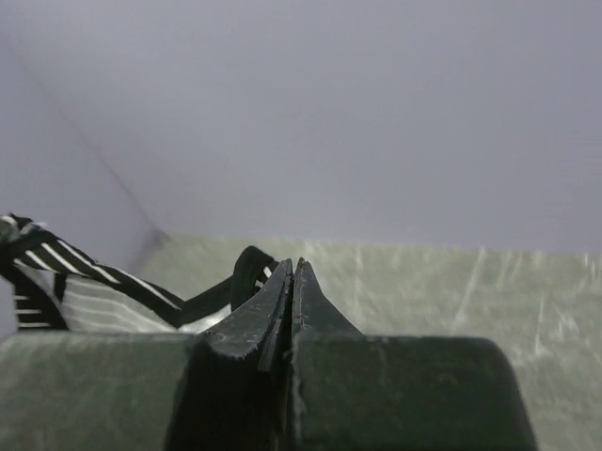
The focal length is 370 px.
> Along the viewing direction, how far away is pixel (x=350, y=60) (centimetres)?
It's about 51.6 centimetres away.
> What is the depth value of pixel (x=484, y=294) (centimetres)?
Estimated at 63.7 centimetres.
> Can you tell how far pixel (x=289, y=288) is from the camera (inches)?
Maybe 4.4 inches.
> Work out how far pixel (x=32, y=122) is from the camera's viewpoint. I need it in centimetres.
Its depth is about 73.1 centimetres.
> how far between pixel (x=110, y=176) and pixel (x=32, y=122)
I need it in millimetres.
Straight line: 198 millimetres.
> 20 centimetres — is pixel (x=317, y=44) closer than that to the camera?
no
